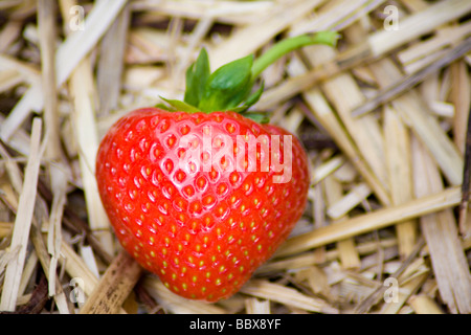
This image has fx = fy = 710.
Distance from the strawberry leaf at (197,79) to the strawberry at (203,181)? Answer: 2.2 centimeters.
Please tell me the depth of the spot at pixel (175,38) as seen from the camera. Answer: 17.0 centimeters.
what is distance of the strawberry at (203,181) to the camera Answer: 12.8 centimeters.
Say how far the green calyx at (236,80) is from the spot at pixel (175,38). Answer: 4.1 centimeters.
